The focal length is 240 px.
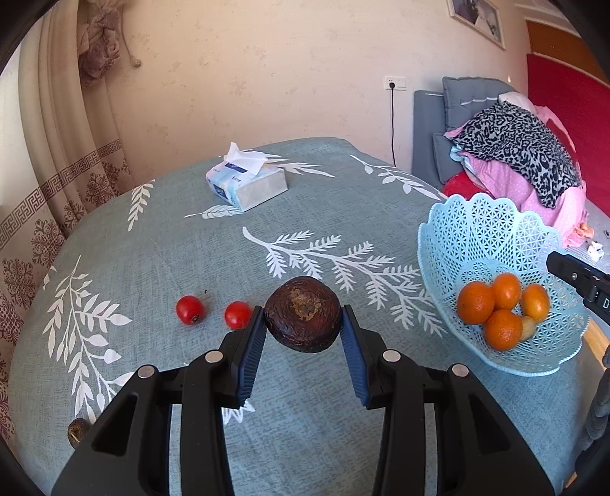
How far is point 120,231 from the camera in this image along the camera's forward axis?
1.160 ft

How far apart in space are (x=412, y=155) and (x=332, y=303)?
165.7 centimetres

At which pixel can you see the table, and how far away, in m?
(172, 248), 0.296 m

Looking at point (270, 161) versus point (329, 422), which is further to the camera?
point (270, 161)

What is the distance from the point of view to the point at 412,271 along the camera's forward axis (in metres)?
0.23

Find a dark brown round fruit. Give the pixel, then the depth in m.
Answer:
(303, 313), 0.108 m

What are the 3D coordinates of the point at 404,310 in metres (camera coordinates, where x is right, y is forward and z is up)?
(0.093, 0.197, -0.054)

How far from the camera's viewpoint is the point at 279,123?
1.04 metres

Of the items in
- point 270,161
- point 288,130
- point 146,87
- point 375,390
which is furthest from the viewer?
point 288,130

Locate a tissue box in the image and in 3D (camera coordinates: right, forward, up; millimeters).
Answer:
(248, 183), at (-80, 328, 100)

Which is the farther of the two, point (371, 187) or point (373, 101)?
point (373, 101)

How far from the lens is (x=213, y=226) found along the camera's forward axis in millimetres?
320

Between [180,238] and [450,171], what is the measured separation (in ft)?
4.88

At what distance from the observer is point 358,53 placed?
0.92 m

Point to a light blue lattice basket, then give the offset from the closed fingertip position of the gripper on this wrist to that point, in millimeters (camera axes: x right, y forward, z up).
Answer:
[492,237], offset (231, 86, 53)

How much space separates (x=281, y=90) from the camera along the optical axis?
943mm

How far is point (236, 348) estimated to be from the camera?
8.4cm

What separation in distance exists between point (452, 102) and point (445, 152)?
35.0 cm

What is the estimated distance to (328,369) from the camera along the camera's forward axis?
166 mm

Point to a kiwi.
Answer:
[529,328]

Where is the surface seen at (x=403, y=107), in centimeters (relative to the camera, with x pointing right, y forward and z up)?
(64.2, 118.5, 91.9)

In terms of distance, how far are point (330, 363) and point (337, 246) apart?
5.54 inches
